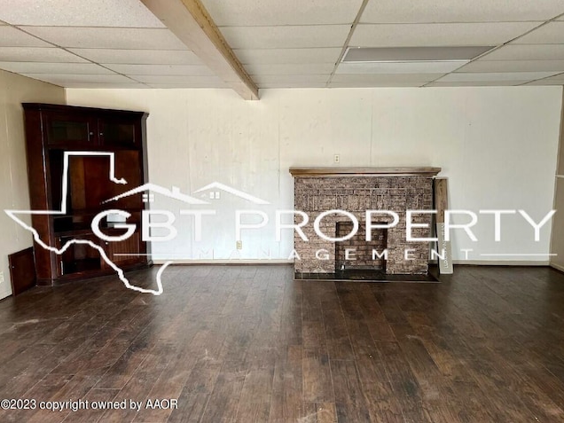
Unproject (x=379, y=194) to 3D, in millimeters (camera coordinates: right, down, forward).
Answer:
(1180, -203, 4789)

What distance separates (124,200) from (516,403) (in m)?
4.55

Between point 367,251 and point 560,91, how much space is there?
3086 mm

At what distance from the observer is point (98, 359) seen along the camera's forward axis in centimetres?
285

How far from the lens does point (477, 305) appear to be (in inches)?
153

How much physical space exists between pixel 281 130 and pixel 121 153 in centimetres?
205

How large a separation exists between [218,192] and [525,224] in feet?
13.2

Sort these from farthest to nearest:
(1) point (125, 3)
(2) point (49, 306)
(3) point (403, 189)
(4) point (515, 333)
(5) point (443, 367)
(3) point (403, 189) → (2) point (49, 306) → (4) point (515, 333) → (5) point (443, 367) → (1) point (125, 3)

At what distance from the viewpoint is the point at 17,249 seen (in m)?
4.17

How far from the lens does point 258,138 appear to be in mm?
5137

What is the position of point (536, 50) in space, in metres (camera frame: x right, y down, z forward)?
(2.09, -1.33, 3.27)

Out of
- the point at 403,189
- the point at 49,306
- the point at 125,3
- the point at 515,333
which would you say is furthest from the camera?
the point at 403,189

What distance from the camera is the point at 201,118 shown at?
511 centimetres

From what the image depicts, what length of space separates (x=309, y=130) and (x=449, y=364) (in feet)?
10.6

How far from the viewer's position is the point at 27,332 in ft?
10.8

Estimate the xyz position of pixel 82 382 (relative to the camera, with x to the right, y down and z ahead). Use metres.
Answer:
(-1.29, 1.10, 2.56)

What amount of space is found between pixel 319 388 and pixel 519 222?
4.04m

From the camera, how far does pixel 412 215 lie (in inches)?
190

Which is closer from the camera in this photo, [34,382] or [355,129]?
[34,382]

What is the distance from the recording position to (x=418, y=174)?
4.67 metres

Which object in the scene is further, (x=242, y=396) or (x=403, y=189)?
(x=403, y=189)

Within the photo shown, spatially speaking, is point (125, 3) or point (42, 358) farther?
point (42, 358)

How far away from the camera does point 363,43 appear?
3.06 m
